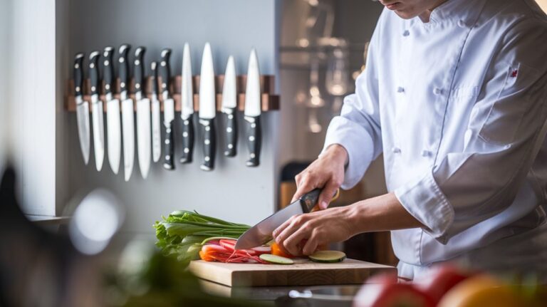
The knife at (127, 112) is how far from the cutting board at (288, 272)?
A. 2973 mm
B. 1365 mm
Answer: B
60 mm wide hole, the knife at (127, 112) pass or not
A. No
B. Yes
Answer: B
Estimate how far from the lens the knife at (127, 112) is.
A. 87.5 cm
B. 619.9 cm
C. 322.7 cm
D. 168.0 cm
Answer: C
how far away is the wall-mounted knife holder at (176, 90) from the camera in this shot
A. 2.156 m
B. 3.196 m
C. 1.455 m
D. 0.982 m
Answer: B
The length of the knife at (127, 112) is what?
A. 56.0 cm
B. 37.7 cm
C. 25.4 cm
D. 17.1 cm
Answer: B
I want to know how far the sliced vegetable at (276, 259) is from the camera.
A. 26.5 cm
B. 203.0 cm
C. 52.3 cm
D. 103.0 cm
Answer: B
